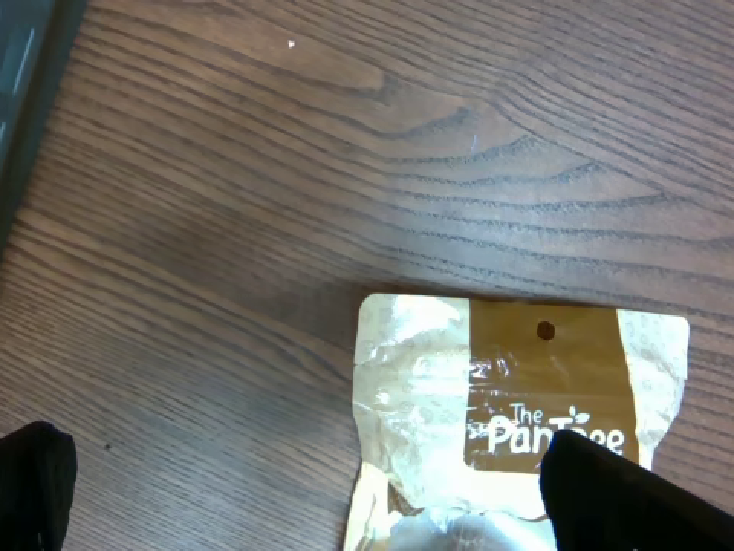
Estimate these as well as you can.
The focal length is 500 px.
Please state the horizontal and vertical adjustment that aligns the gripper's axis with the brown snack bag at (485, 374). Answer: Right by 71 mm, down by 44 mm
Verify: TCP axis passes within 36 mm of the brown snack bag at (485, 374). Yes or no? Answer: No
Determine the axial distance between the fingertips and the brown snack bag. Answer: 82 mm
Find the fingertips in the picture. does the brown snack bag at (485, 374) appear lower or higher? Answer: Higher
